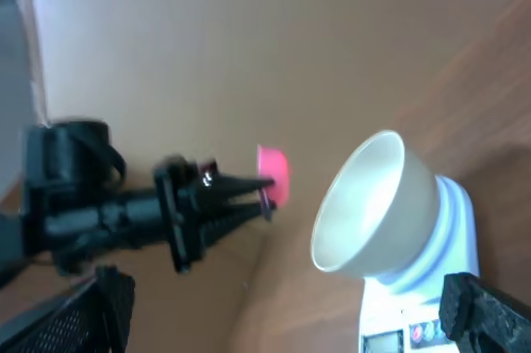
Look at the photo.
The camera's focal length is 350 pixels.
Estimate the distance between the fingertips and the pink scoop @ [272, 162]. Estimated at 27.3 centimetres.
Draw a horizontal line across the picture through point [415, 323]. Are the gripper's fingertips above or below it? In the picture, the gripper's fingertips are above point [415, 323].
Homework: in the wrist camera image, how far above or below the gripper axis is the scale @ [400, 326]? That's 21.4 centimetres down, gripper frame.
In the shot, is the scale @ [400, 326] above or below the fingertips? The scale @ [400, 326] appears below the fingertips in the shot.
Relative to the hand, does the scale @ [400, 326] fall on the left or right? right
